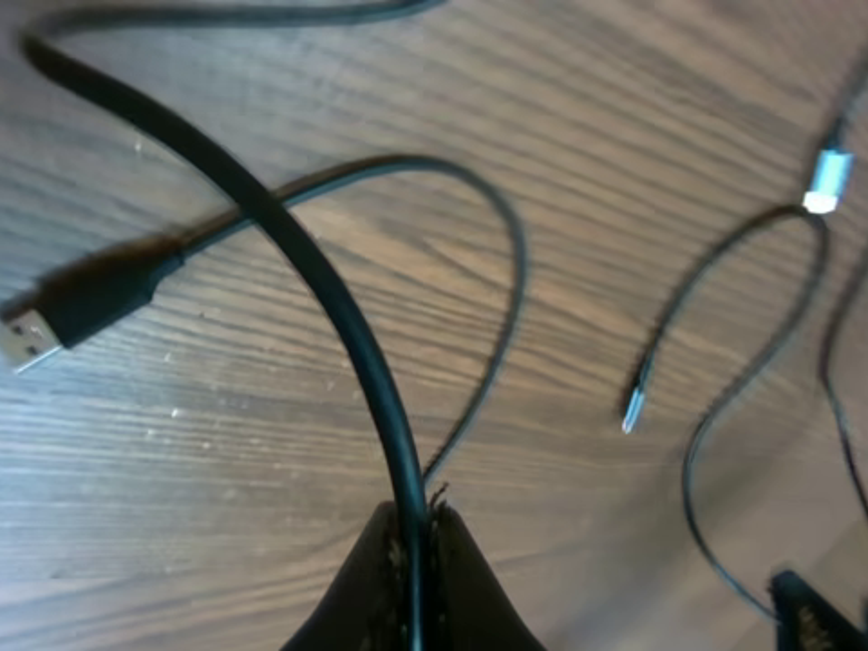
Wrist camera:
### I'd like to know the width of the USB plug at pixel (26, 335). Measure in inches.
0.7 in

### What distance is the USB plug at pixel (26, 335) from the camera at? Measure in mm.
157 mm

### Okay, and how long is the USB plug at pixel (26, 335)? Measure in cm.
5.4 cm

